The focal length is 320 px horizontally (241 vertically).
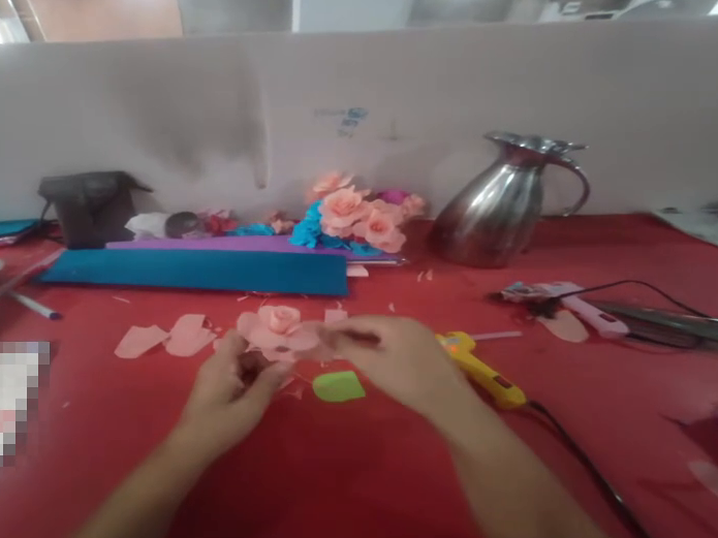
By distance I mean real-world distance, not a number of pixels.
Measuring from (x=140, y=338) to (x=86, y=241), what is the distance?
307 millimetres

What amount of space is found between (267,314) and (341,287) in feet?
0.828

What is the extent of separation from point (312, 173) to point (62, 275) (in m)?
0.487

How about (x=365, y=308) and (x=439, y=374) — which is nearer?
(x=439, y=374)

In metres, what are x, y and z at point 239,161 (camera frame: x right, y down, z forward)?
(-0.201, -0.250, 0.519)

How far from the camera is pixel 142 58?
0.396 meters

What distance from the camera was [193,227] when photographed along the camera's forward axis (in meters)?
0.559

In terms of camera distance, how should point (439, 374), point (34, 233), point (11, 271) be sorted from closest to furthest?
point (439, 374)
point (11, 271)
point (34, 233)

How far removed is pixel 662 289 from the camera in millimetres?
642

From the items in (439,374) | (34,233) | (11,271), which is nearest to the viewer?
(439,374)

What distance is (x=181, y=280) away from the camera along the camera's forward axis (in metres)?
0.458

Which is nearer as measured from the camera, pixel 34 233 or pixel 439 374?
pixel 439 374

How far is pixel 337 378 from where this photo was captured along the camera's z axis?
371 mm

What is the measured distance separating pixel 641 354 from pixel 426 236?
0.317 meters

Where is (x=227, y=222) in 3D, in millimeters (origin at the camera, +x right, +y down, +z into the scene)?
(-251, -118, 588)

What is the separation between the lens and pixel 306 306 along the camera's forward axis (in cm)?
46.5

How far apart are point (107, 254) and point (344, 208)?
1.334 feet

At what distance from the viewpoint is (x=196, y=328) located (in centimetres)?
39.7

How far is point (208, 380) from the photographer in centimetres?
24.0

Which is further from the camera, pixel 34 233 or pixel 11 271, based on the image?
pixel 34 233

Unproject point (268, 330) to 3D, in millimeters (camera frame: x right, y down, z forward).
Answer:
(-71, 65, 253)

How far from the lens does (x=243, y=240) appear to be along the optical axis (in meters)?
0.559

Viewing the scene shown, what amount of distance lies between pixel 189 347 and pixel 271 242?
0.274m
